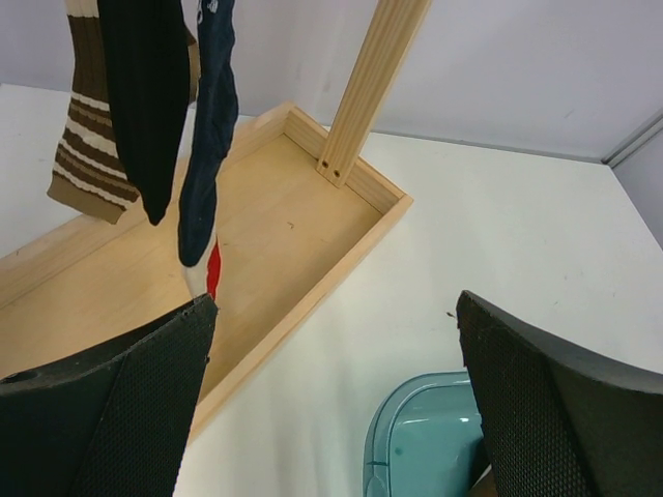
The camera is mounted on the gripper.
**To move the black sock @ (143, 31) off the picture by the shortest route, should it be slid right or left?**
left

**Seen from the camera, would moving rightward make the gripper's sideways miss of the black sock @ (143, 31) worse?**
yes

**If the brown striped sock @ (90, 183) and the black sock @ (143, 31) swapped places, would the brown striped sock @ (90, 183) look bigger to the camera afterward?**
yes

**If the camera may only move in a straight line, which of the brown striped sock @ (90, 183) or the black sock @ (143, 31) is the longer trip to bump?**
the brown striped sock

